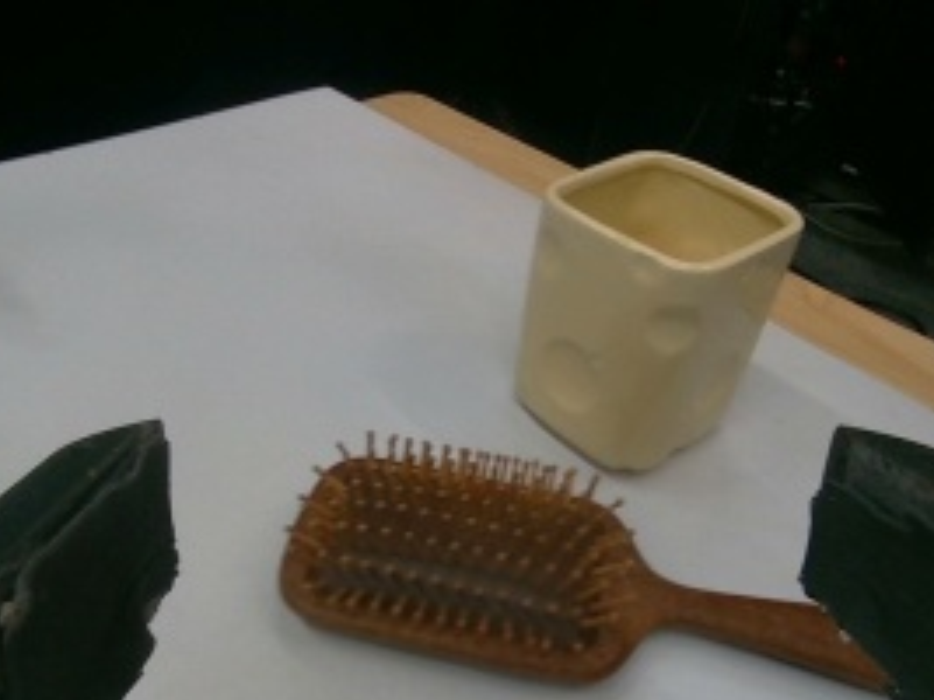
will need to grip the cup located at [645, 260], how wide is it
9.8 centimeters
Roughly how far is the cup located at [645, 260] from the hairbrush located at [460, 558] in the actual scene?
12.4 centimeters
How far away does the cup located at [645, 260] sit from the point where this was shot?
26.8 centimeters
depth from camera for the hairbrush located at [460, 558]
27.0 centimeters
